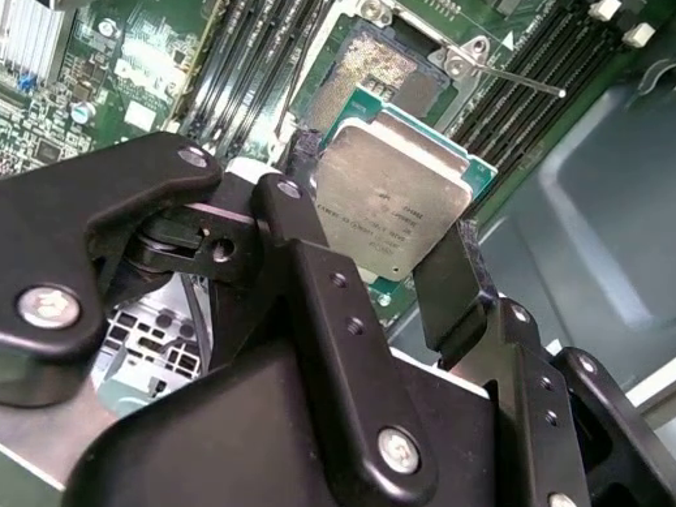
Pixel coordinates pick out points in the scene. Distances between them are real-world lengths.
Q1. how far the spot at pixel (508, 71) from the spot at pixel (367, 48)
A rough figure will do.
A1. 0.07 metres.

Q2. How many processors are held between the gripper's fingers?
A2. Just one

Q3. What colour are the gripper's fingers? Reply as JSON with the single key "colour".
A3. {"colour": "black"}

Q4. Quick one: depth of the spot at pixel (578, 64)? A rough figure will do.
A4. 0.24 metres.

Q5. How distant is the cpu at pixel (394, 202) from the spot at pixel (573, 293)? A rough figure will do.
A5. 0.10 metres.

Q6. How much distance separates the camera from the cpu at pixel (394, 202)? A rough figure will do.
A6. 0.15 metres.

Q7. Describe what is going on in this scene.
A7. A black robotic gripper holds a square processor with a silver metal top and green edges. Behind it is a green circuit board with a processor socket, a thin metal lever and rows of long dark memory slots. A smooth grey surface fills the right side of the view.

